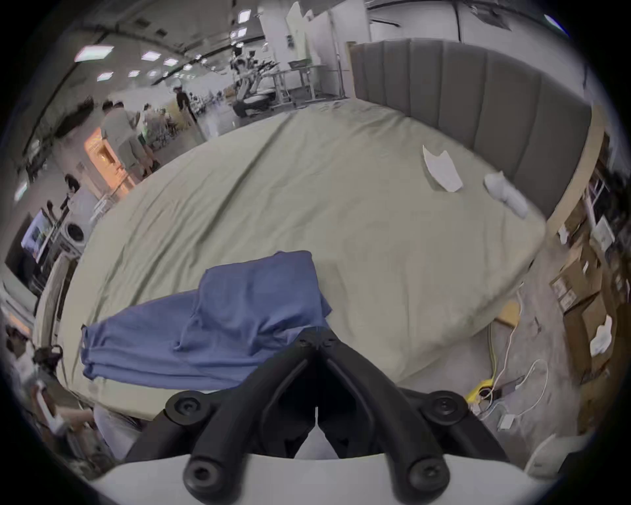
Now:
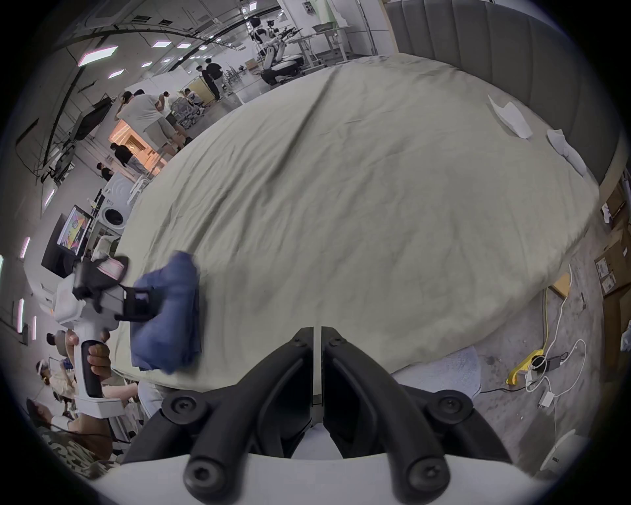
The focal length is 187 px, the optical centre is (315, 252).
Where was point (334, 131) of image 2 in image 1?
[259, 196]
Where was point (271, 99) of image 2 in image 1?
[224, 145]
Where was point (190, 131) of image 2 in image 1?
[159, 153]
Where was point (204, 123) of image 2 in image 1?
[173, 148]
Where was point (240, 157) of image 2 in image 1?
[182, 210]
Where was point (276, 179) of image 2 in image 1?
[203, 243]
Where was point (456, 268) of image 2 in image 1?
hidden
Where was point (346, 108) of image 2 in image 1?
[278, 168]
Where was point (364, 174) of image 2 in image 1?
[269, 248]
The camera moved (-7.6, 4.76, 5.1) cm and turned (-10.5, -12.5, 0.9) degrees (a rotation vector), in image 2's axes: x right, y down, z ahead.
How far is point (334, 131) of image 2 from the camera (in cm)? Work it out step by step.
Same point in image 1: (259, 196)
Lens distortion: too large to triangulate
Depth by eye ≈ 30.9 cm
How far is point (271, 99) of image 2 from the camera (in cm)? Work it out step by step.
Same point in image 1: (224, 145)
Lens distortion: too large to triangulate
Depth by eye ≈ 57.7 cm
